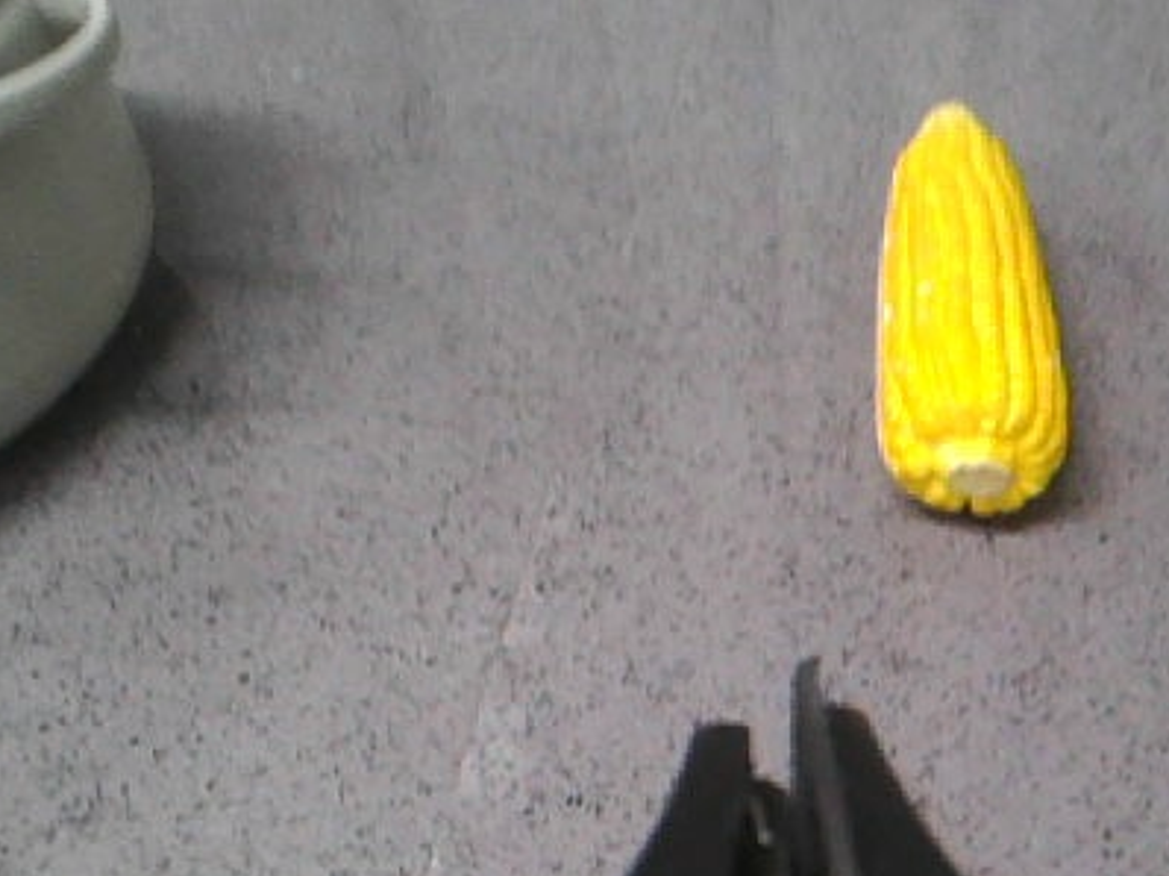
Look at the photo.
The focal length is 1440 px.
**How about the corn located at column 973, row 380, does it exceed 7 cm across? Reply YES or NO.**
NO.

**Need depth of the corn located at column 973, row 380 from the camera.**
Estimated at 37.9 cm.

